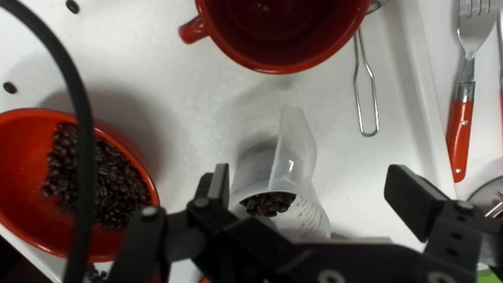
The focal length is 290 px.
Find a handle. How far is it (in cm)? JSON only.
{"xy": [193, 32], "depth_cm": 17.1}
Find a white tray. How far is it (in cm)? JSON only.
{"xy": [168, 87], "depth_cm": 25.2}
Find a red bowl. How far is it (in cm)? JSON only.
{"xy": [32, 218], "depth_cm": 28.3}
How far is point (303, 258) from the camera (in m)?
0.08
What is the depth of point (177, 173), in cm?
29.3
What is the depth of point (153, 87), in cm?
25.2
